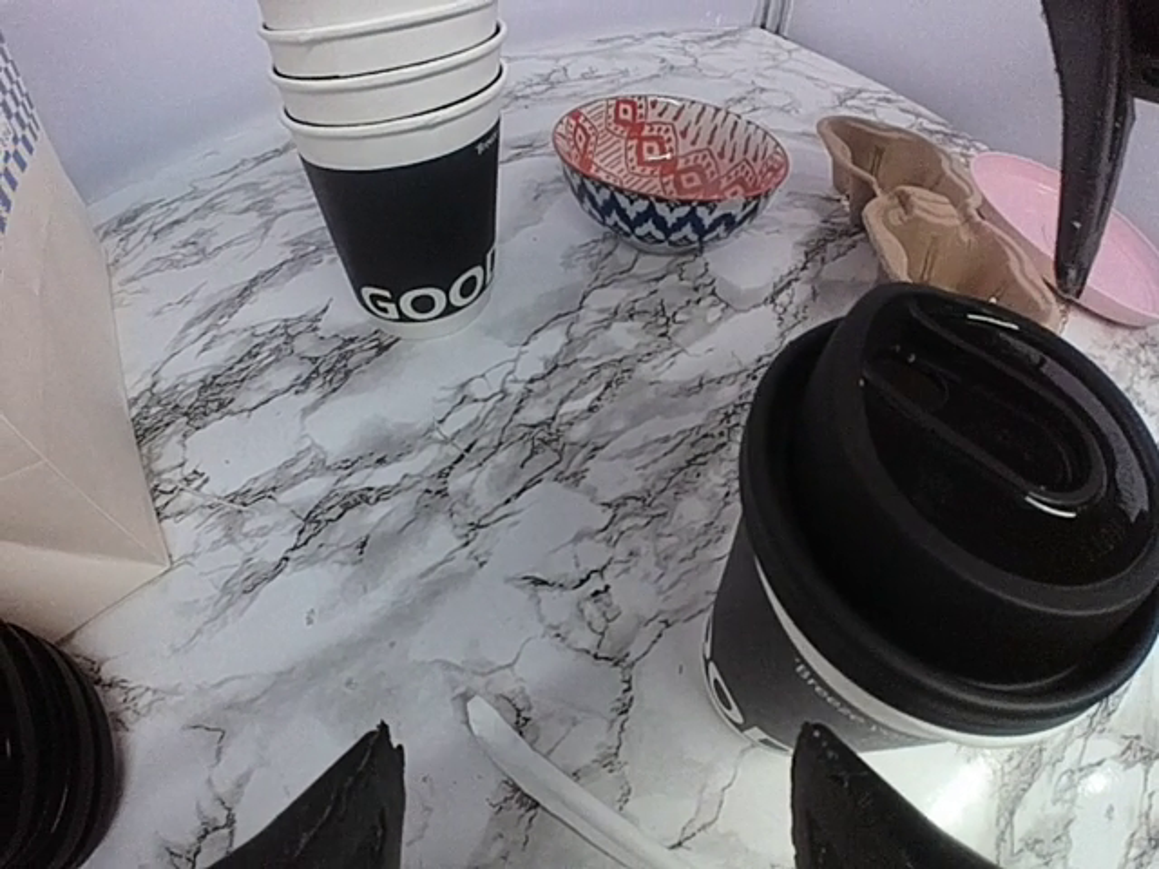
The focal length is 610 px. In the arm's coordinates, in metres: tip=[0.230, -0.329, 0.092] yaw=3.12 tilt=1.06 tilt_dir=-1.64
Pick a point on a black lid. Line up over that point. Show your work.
Black lid: pixel (975, 480)
Going straight down, the gripper lands at: (578, 793)
Offset right in the image ~ 0.052 m
Offset up in the image ~ 0.029 m
Image right, in the arm's axes = (cos(yaw), sin(yaw)) = (cos(3.12), sin(3.12)) = (-1.000, 0.022)
Image up, in the arm's axes = (-sin(yaw), cos(yaw)) = (-0.022, -1.000)
Move = offset right * image right + offset up * image up = 0.052 * (-1.000, 0.022) + 0.029 * (-0.022, -1.000) = (-0.053, -0.028) m
Target = tip + move = (0.230, -0.329) + (-0.053, -0.028) = (0.177, -0.357) m
Distance to move = sqrt((-0.053)**2 + (-0.028)**2) = 0.060 m
Lined up to begin with (within 0.02 m)? 0.060 >= 0.02, so no
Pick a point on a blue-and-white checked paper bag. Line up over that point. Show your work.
Blue-and-white checked paper bag: pixel (82, 544)
Going straight down, the gripper lands at: (578, 793)
Offset right in the image ~ -0.170 m
Offset up in the image ~ 0.054 m
Image right, in the arm's axes = (cos(yaw), sin(yaw)) = (cos(3.12), sin(3.12)) = (-1.000, 0.022)
Image up, in the arm's axes = (-sin(yaw), cos(yaw)) = (-0.022, -1.000)
Move = offset right * image right + offset up * image up = -0.170 * (-1.000, 0.022) + 0.054 * (-0.022, -1.000) = (0.169, -0.058) m
Target = tip + move = (0.230, -0.329) + (0.169, -0.058) = (0.399, -0.387) m
Distance to move = sqrt(0.169**2 + (-0.058)**2) = 0.179 m
Lined up to begin with (within 0.02 m)? 0.179 >= 0.02, so no
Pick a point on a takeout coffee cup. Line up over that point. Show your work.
Takeout coffee cup: pixel (803, 650)
Going straight down, the gripper lands at: (578, 793)
Offset right in the image ~ 0.029 m
Offset up in the image ~ 0.013 m
Image right, in the arm's axes = (cos(yaw), sin(yaw)) = (cos(3.12), sin(3.12)) = (-1.000, 0.022)
Image up, in the arm's axes = (-sin(yaw), cos(yaw)) = (-0.022, -1.000)
Move = offset right * image right + offset up * image up = 0.029 * (-1.000, 0.022) + 0.013 * (-0.022, -1.000) = (-0.029, -0.012) m
Target = tip + move = (0.230, -0.329) + (-0.029, -0.012) = (0.201, -0.341) m
Distance to move = sqrt((-0.029)**2 + (-0.012)**2) = 0.031 m
Lined up to begin with (within 0.02 m)? 0.031 >= 0.02, so no
